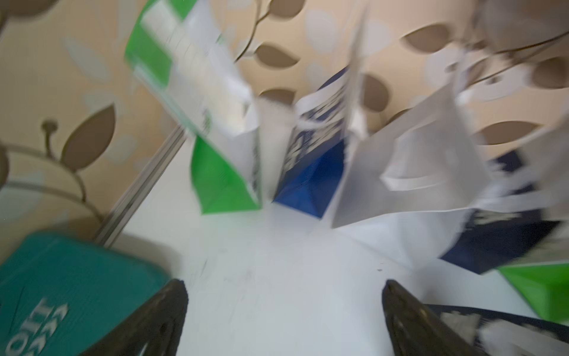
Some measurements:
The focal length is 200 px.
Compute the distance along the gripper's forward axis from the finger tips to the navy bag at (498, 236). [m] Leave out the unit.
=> 0.159
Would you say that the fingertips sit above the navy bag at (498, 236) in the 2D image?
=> no
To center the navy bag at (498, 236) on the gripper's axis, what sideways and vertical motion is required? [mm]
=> right by 313, then down by 114
